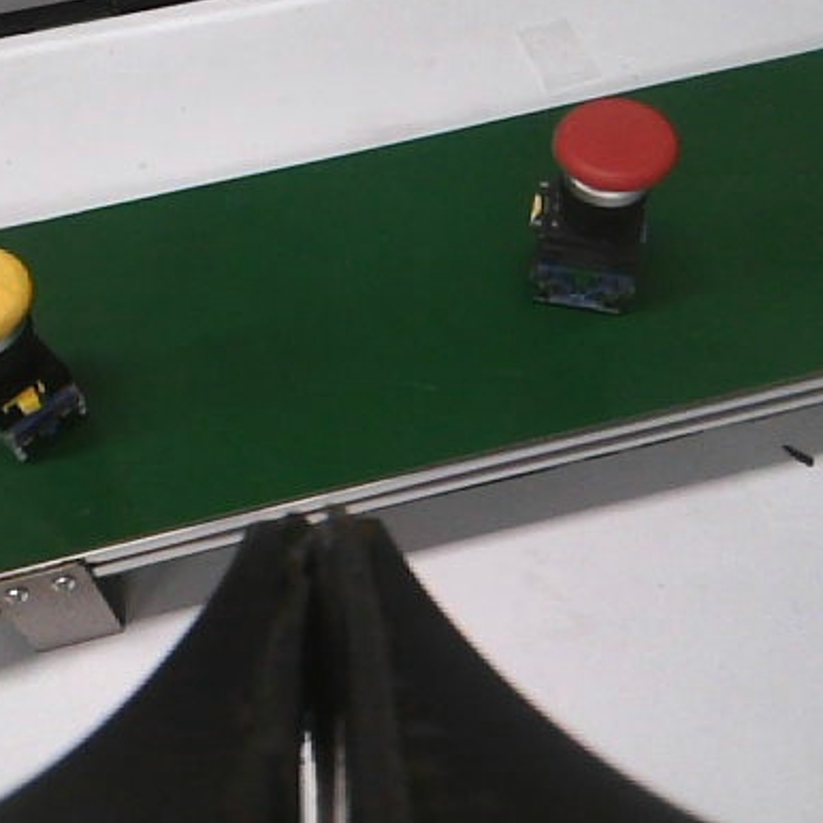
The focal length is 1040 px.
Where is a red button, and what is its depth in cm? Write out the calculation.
Pixel: (617, 146)
Endpoints: (555, 144), (679, 144)
Apparent size = 679 - 555 = 124 px
True size ~ 4.0 cm
Distance from the camera = focal length * true size / apparent size = 1040 * 4.0 / 124 = 33.5 cm
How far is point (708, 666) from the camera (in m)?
0.38
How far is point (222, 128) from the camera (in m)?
0.54
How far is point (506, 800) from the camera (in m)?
0.07
